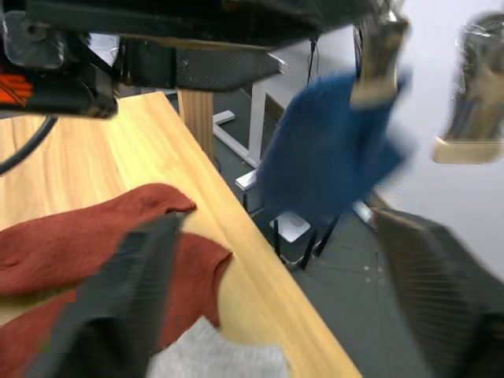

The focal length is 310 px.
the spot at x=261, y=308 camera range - 242 mm
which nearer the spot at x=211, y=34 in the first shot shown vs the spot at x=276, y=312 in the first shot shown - the spot at x=211, y=34 in the first shot shown
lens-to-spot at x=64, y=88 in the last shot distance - 100 mm
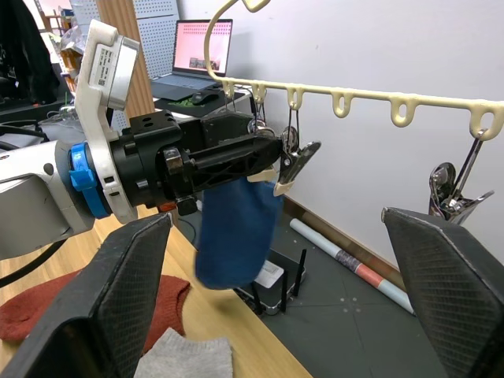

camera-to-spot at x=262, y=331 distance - 315 mm
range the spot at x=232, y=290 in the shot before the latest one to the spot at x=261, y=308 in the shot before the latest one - 27 mm
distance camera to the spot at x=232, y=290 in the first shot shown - 250 mm
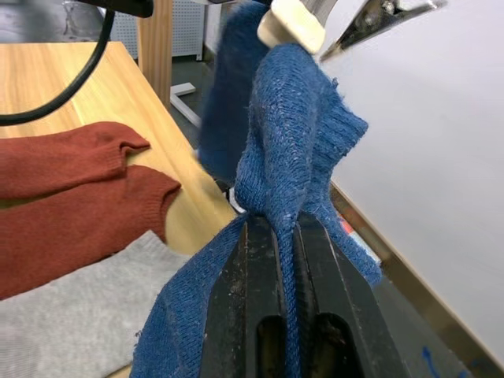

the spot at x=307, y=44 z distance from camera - 136 mm
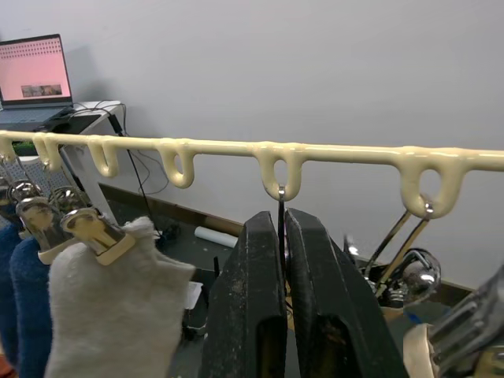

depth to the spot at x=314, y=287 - 65 mm
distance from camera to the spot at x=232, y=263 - 74 mm
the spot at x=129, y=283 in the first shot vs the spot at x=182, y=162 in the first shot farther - the spot at x=182, y=162 in the first shot
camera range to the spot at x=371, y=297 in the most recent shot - 65 mm
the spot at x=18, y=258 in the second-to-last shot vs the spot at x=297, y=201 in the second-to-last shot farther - the spot at x=18, y=258 in the second-to-last shot
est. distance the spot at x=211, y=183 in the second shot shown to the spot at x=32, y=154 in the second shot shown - 99 mm
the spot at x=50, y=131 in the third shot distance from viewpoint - 325 mm
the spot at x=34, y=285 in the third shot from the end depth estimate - 381 mm
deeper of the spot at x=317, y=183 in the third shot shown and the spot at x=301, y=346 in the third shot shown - the spot at x=317, y=183 in the third shot shown
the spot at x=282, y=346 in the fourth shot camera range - 62 mm
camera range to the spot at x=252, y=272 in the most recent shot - 68 mm
